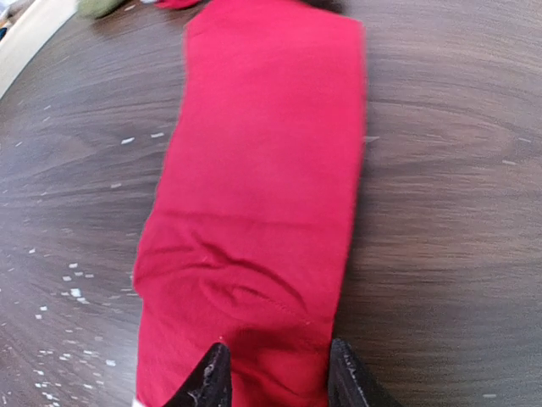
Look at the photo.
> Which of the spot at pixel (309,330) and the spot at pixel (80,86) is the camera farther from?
spot at pixel (80,86)
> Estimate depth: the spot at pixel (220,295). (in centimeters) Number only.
10.3
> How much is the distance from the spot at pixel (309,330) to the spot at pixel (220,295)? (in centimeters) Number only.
3.5
